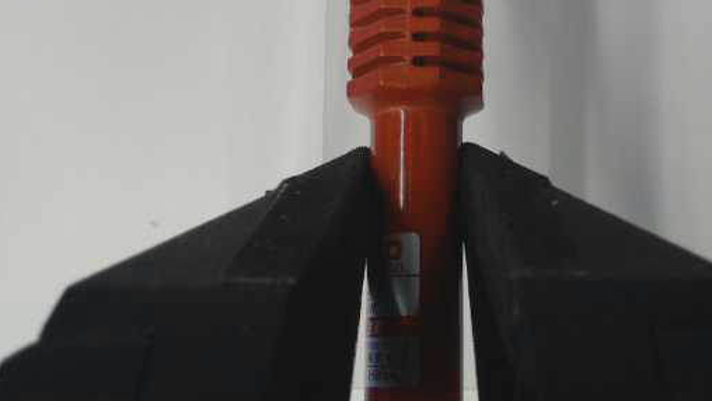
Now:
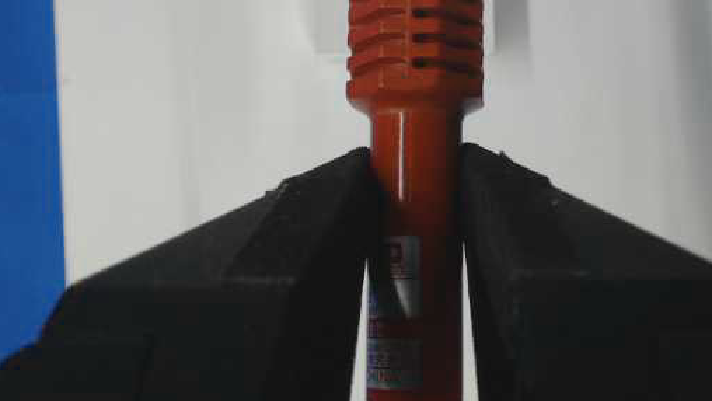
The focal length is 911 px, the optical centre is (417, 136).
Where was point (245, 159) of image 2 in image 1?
out of view
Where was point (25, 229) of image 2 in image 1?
out of view
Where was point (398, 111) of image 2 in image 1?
moved
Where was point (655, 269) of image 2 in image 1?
on the gripper
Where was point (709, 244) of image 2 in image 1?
out of view
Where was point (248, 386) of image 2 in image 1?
on the gripper
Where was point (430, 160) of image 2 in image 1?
moved
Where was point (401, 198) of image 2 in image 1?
moved
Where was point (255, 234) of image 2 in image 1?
on the gripper
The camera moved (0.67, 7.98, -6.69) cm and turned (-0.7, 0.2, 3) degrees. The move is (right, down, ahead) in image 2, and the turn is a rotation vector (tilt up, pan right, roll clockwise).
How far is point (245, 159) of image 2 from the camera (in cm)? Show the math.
Match in image 1: out of view, so can't triangulate
Depth by eye ≈ 29.6 cm
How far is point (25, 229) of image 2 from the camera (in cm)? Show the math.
Match in image 1: out of view, so can't triangulate
Depth by eye ≈ 29.5 cm
